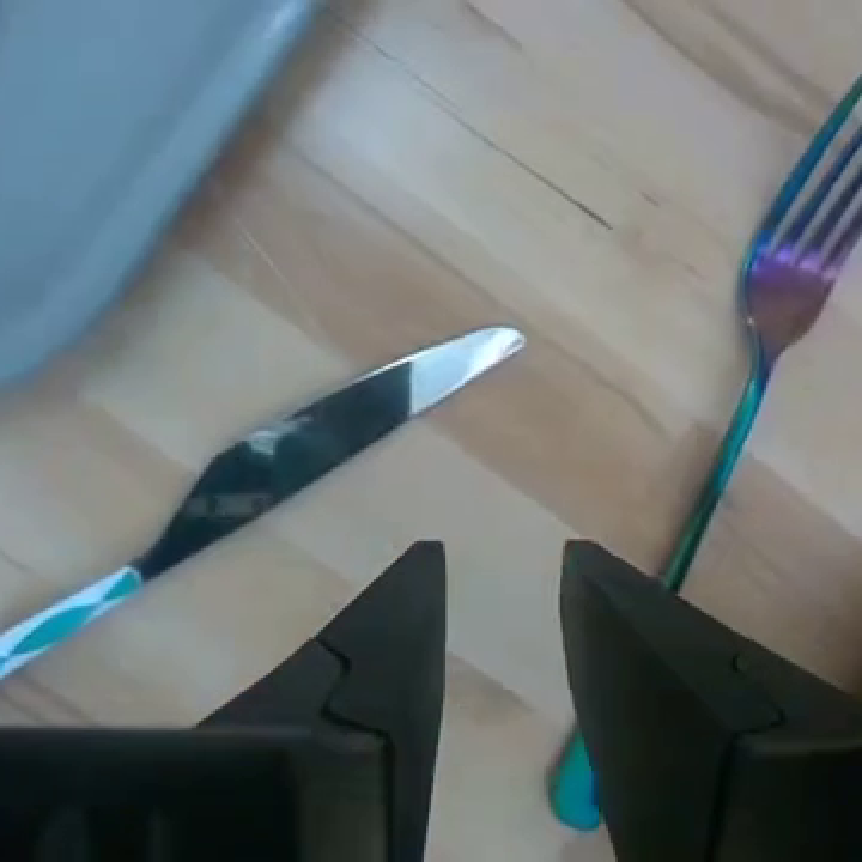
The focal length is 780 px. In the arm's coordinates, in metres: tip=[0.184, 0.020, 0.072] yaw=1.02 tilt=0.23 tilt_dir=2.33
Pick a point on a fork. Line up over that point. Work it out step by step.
Fork: pixel (767, 336)
Where the gripper would land: (451, 459)
Offset right in the picture ≈ 0.083 m
Offset up in the picture ≈ 0.032 m
Picture right, in the arm's axes = (cos(yaw), sin(yaw)) = (cos(1.02), sin(1.02)) = (0.523, 0.852)
Picture up, in the arm's axes = (-sin(yaw), cos(yaw)) = (-0.852, 0.523)
Move = offset right * picture right + offset up * picture up = 0.083 * (0.523, 0.852) + 0.032 * (-0.852, 0.523) = (0.016, 0.087) m
New position = tip + move = (0.184, 0.020) + (0.016, 0.087) = (0.200, 0.107) m
Length of the move = sqrt(0.016^2 + 0.087^2) = 0.088 m
Lined up before moving (within 0.02 m)? 0.088 >= 0.02, so no
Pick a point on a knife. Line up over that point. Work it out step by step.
Knife: pixel (223, 501)
Where the gripper would land: (451, 459)
Offset right in the picture ≈ -0.058 m
Offset up in the picture ≈ -0.010 m
Picture right, in the arm's axes = (cos(yaw), sin(yaw)) = (cos(1.02), sin(1.02)) = (0.523, 0.852)
Picture up, in the arm's axes = (-sin(yaw), cos(yaw)) = (-0.852, 0.523)
Move = offset right * picture right + offset up * picture up = -0.058 * (0.523, 0.852) + (-0.010) * (-0.852, 0.523) = (-0.022, -0.055) m
New position = tip + move = (0.184, 0.020) + (-0.022, -0.055) = (0.162, -0.035) m
Length of the move = sqrt((-0.022)^2 + (-0.055)^2) = 0.059 m
Lined up before moving (within 0.02 m)? 0.059 >= 0.02, so no
